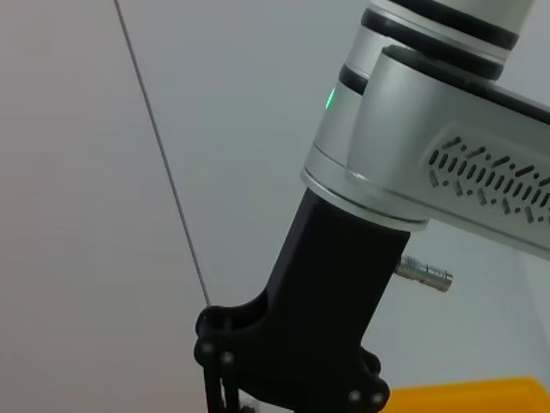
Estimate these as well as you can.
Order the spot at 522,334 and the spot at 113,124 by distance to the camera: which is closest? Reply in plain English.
Comparing the spot at 522,334 and the spot at 113,124, the smaller distance from the camera belongs to the spot at 113,124.
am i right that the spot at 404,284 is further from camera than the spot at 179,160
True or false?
True
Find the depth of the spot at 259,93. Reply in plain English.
Looking through the camera, the spot at 259,93 is about 28.1 inches away.
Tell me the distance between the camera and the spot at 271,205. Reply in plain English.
In camera coordinates, the spot at 271,205 has a depth of 27.3 inches.
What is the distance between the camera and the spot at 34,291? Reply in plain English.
The camera sees the spot at 34,291 at a depth of 21.6 inches.
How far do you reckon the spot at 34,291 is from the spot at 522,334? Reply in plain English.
From the spot at 34,291 to the spot at 522,334 it is 20.9 inches.
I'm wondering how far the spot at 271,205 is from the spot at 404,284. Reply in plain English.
The real-world distance between the spot at 404,284 and the spot at 271,205 is approximately 6.5 inches.
